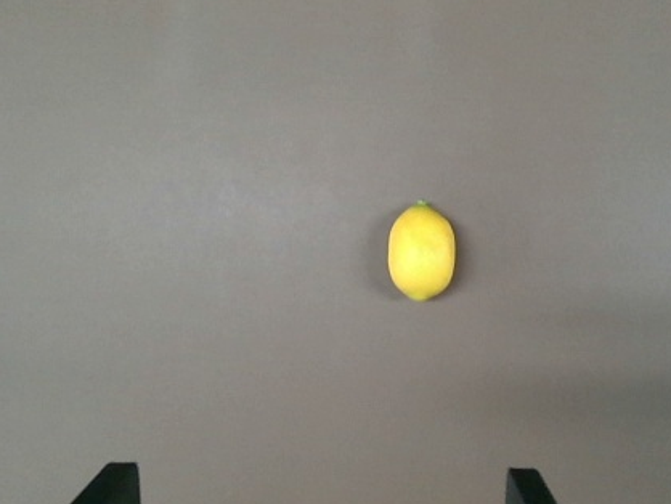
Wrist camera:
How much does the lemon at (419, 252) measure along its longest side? 9.1 cm.
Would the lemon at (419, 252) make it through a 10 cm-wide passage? Yep.
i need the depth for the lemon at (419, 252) 55.9 cm.
